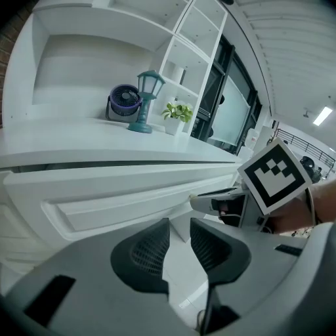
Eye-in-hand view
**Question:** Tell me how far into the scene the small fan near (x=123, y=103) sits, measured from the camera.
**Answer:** 16.3 in.

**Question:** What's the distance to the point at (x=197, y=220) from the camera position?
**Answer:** 3.8 in.

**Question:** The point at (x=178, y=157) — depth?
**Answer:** 6.9 in.

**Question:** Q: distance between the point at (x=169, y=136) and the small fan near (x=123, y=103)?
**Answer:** 12.0 in.

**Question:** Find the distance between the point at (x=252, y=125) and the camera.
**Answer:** 97.3 in.

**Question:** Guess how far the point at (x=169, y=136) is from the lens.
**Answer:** 13.2 in.

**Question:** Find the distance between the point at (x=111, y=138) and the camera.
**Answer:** 6.2 in.

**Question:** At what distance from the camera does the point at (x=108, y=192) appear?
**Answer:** 4.8 in.

